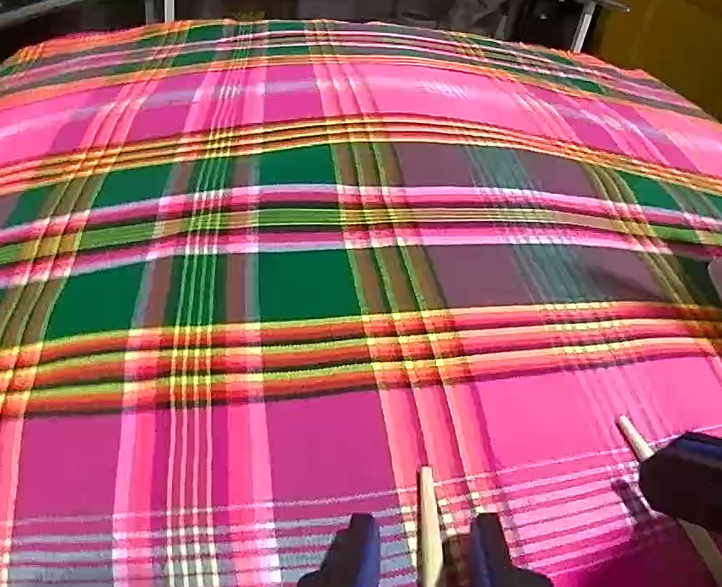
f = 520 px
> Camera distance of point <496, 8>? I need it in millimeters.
1379 millimeters
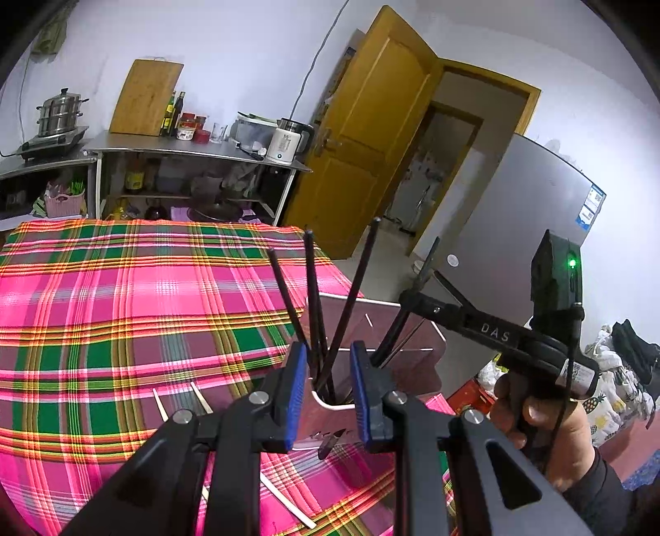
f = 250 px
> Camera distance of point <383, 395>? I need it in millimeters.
82 millimeters
